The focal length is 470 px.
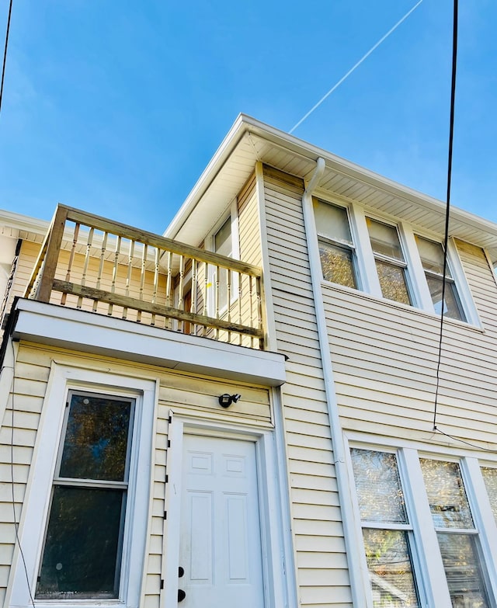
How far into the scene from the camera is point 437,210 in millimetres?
6578

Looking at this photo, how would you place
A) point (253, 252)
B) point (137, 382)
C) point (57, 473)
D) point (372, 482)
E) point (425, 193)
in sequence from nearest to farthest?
point (57, 473)
point (137, 382)
point (372, 482)
point (253, 252)
point (425, 193)

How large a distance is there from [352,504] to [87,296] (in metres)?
2.88

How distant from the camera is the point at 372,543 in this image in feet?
13.8

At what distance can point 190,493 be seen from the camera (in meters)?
3.74

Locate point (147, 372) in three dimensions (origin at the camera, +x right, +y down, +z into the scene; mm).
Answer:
(-834, 563, 3908)

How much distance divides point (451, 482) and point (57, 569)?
3.91 m

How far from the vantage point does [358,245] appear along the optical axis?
20.0ft

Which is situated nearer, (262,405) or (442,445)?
(262,405)

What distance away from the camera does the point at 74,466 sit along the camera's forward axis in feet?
11.0

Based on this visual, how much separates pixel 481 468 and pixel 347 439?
1.88 m

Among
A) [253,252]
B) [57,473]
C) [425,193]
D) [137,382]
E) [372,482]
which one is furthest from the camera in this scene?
[425,193]

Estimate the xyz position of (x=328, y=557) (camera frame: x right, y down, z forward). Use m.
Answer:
(0.65, 2.07, 3.88)

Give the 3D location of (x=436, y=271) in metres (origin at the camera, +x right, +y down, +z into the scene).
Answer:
(2.70, -0.47, 6.81)

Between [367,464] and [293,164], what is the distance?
3.60 metres

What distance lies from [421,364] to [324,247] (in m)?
1.81

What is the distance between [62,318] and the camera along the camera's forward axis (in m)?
3.57

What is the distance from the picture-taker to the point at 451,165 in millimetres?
3518

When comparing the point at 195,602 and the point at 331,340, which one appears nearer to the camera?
the point at 195,602

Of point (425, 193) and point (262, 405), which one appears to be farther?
point (425, 193)

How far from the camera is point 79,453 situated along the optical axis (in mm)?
3404

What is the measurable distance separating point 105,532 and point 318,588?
5.69ft

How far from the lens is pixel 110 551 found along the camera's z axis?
3.18 m
